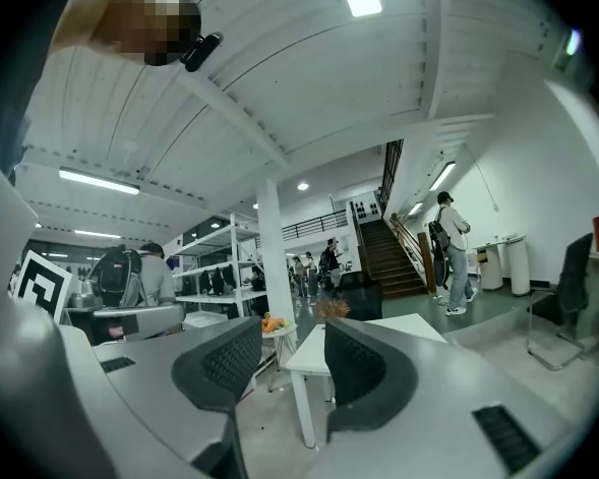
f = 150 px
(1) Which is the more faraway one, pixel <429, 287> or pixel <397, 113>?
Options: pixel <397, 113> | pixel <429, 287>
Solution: pixel <429, 287>
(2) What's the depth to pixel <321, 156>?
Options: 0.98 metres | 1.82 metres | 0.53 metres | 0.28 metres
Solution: 1.82 metres
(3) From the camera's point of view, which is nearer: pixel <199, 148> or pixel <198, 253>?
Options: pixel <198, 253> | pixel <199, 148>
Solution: pixel <199, 148>
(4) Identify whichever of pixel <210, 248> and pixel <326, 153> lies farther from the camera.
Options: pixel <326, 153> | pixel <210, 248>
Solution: pixel <210, 248>
